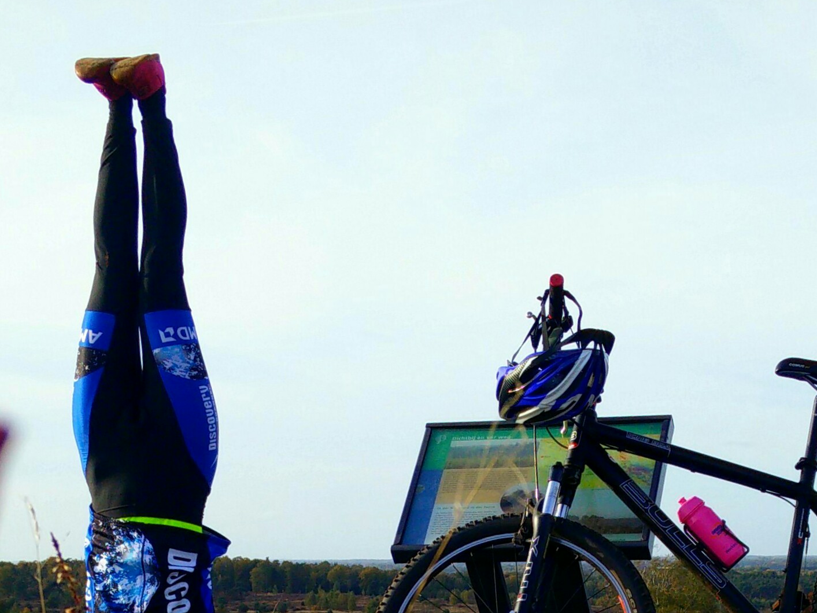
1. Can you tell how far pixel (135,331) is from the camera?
Measured from the camera, pixel (135,331) is 510.4cm away.
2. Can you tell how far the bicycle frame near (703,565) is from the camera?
Measured from the camera, the bicycle frame near (703,565) is 471.2cm away.
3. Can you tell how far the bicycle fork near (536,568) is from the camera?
Measured from the camera, the bicycle fork near (536,568) is 465.6cm away.
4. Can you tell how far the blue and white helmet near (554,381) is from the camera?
Measured from the camera, the blue and white helmet near (554,381) is 476.9cm away.
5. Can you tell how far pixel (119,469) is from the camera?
Measured from the camera, pixel (119,469) is 500.7cm away.
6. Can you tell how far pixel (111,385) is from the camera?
Measured from the camera, pixel (111,385) is 504.4cm away.
